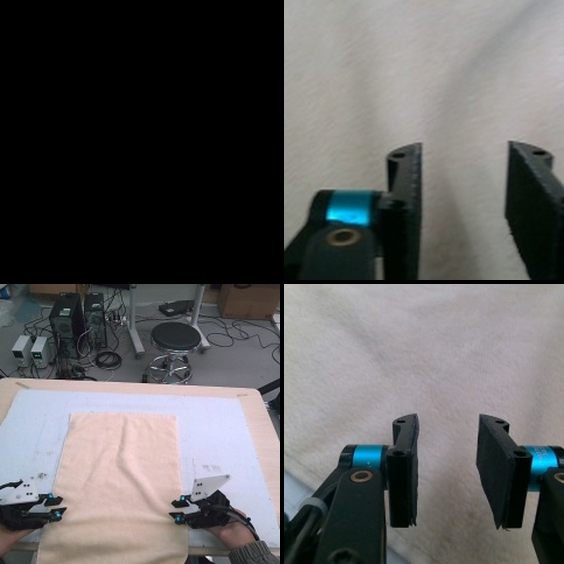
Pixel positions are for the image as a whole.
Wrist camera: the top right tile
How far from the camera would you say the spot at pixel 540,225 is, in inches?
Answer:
3.1 inches
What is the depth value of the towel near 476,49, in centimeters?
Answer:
16.5 centimeters
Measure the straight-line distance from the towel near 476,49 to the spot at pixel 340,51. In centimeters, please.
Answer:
6.0 centimeters
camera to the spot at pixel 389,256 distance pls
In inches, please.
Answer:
2.9 inches
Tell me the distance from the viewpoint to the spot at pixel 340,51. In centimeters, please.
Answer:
17.2 centimeters
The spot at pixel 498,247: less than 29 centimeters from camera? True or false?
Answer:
true
